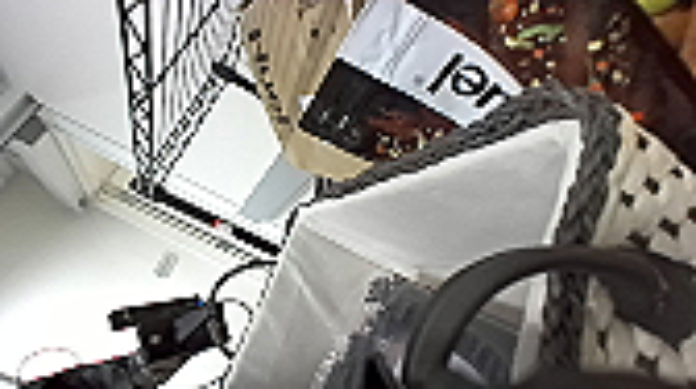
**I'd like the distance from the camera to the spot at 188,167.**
142 cm.

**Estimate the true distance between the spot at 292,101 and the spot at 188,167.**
106 cm.

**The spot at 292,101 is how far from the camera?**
50 cm.

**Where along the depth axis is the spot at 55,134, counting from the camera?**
165 cm.

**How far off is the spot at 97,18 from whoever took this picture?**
87 cm.

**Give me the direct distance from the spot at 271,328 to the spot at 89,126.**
146 cm.

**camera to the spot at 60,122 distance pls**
147 cm.

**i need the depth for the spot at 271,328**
39 cm.

